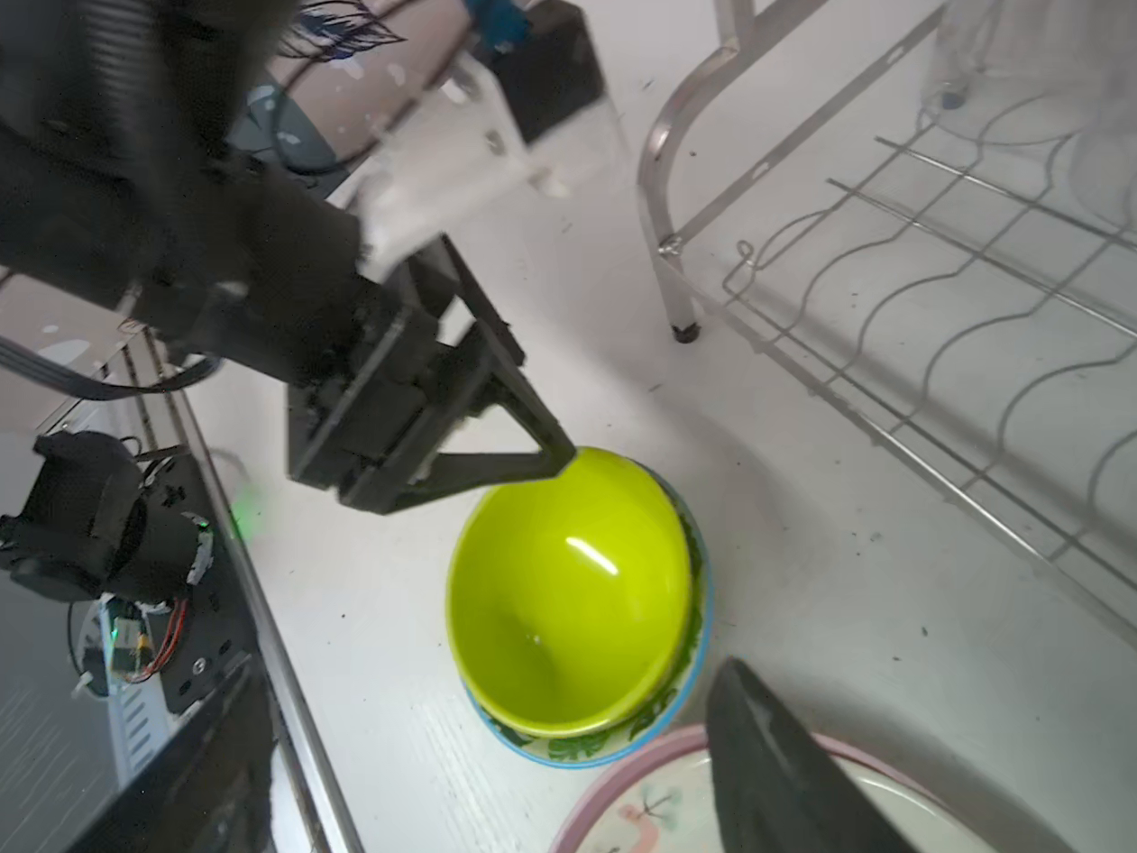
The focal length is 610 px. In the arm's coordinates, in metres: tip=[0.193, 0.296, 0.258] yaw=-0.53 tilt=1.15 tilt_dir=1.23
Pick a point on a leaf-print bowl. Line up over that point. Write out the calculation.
Leaf-print bowl: pixel (600, 747)
Spot straight below the gripper: (685, 774)
Error right in the image ≈ -0.022 m
Error up in the image ≈ 0.007 m
Image right, in the arm's axes = (cos(yaw), sin(yaw)) = (cos(-0.53), sin(-0.53)) = (0.863, -0.506)
Image up, in the arm's axes = (-sin(yaw), cos(yaw)) = (0.506, 0.863)
Move = error right × image right + error up × image up = -0.022 × (0.863, -0.506) + 0.007 × (0.506, 0.863) = (-0.015, 0.017) m
Goal = tip + move = (0.193, 0.296) + (-0.015, 0.017) = (0.178, 0.313) m
Distance to move = √((-0.015)² + 0.017²) = 0.023 m
Lined up before the move (within 0.02 m)? 0.023 ≥ 0.02, so no
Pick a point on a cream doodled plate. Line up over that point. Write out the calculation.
Cream doodled plate: pixel (636, 840)
Spot straight below the gripper: (685, 774)
Error right in the image ≈ -0.025 m
Error up in the image ≈ -0.019 m
Image right, in the arm's axes = (cos(yaw), sin(yaw)) = (cos(-0.53), sin(-0.53)) = (0.863, -0.506)
Image up, in the arm's axes = (-sin(yaw), cos(yaw)) = (0.506, 0.863)
Move = error right × image right + error up × image up = -0.025 × (0.863, -0.506) + (-0.019) × (0.506, 0.863) = (-0.031, -0.004) m
Goal = tip + move = (0.193, 0.296) + (-0.031, -0.004) = (0.162, 0.292) m
Distance to move = √((-0.031)² + (-0.004)²) = 0.031 m
Lined up before the move (within 0.02 m)? 0.031 ≥ 0.02, so no
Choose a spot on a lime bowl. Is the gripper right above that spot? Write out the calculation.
Lime bowl: pixel (570, 578)
Spot straight below the gripper: (685, 774)
Error right in the image ≈ -0.038 m
Error up in the image ≈ 0.075 m
Image right, in the arm's axes = (cos(yaw), sin(yaw)) = (cos(-0.53), sin(-0.53)) = (0.863, -0.506)
Image up, in the arm's axes = (-sin(yaw), cos(yaw)) = (0.506, 0.863)
Move = error right × image right + error up × image up = -0.038 × (0.863, -0.506) + 0.075 × (0.506, 0.863) = (0.005, 0.084) m
Goal = tip + move = (0.193, 0.296) + (0.005, 0.084) = (0.198, 0.380) m
Distance to move = √(0.005² + 0.084²) = 0.084 m
Lined up (within 0.02 m)? 0.084 ≥ 0.02, so no
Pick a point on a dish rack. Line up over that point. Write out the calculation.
Dish rack: pixel (1111, 386)
Spot straight below the gripper: (685, 774)
Error right in the image ≈ 0.221 m
Error up in the image ≈ 0.139 m
Image right, in the arm's axes = (cos(yaw), sin(yaw)) = (cos(-0.53), sin(-0.53)) = (0.863, -0.506)
Image up, in the arm's axes = (-sin(yaw), cos(yaw)) = (0.506, 0.863)
Move = error right × image right + error up × image up = 0.221 × (0.863, -0.506) + 0.139 × (0.506, 0.863) = (0.261, 0.008) m
Goal = tip + move = (0.193, 0.296) + (0.261, 0.008) = (0.454, 0.304) m
Distance to move = √(0.261² + 0.008²) = 0.261 m
Lined up before the move (within 0.02 m)? 0.261 ≥ 0.02, so no
